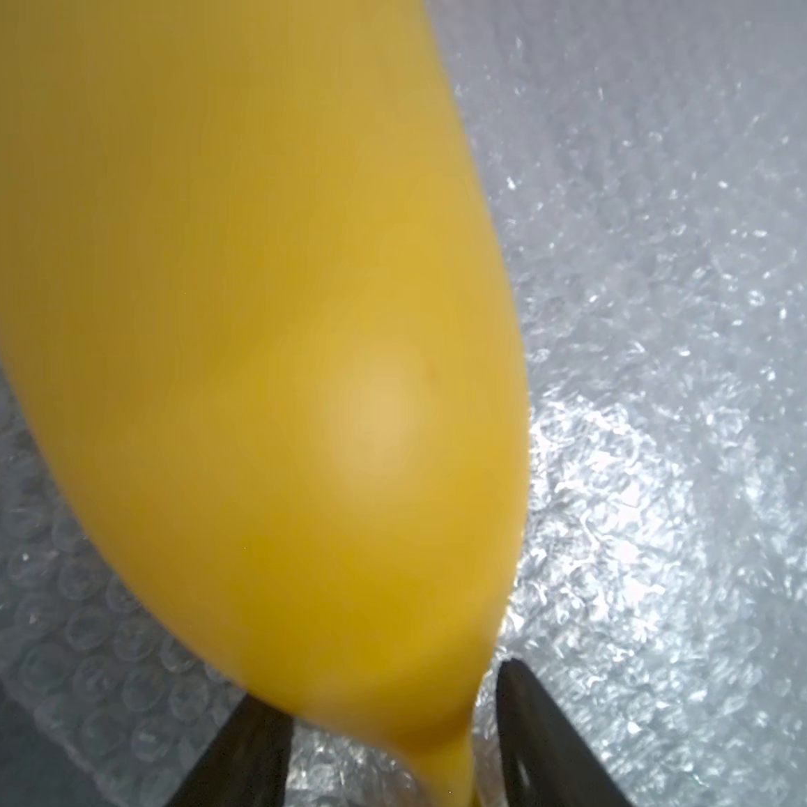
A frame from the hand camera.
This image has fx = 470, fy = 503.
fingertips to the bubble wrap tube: 134 millimetres right, 81 millimetres up, 117 millimetres forward
